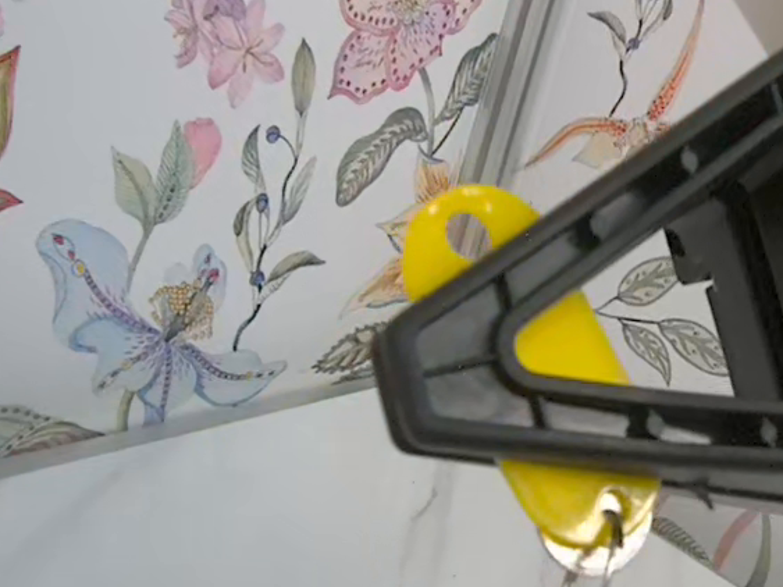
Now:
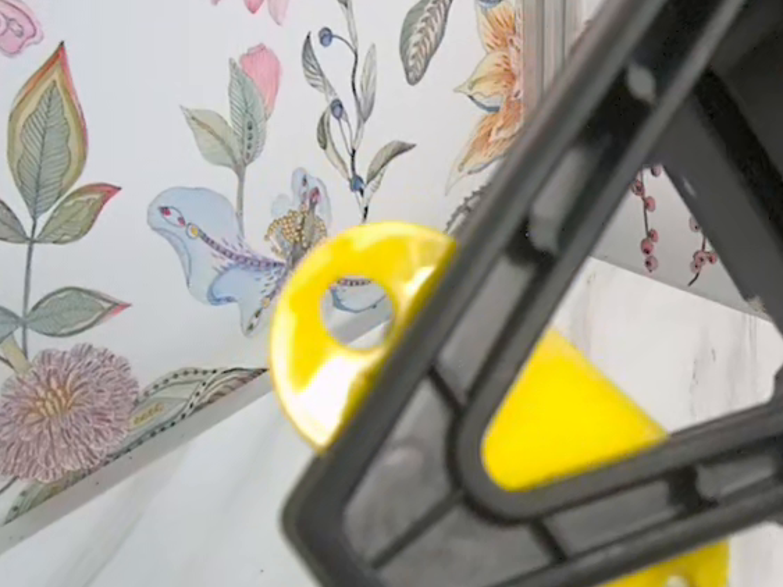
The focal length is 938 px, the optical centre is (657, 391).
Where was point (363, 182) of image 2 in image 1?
[264, 280]
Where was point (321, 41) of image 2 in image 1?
[268, 136]
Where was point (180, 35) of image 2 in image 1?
[135, 82]
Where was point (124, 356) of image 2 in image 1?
out of view
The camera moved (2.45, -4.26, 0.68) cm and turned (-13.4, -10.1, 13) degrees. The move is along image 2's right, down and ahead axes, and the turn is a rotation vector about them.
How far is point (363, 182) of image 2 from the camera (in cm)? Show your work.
In image 1: (264, 280)
Lens distortion: small, but non-square pixels can throw off triangulation
Depth by eye ≈ 72.3 cm
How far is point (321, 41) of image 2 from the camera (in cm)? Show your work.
In image 1: (268, 136)
Lens distortion: small, but non-square pixels can throw off triangulation
Depth by eye ≈ 64.4 cm
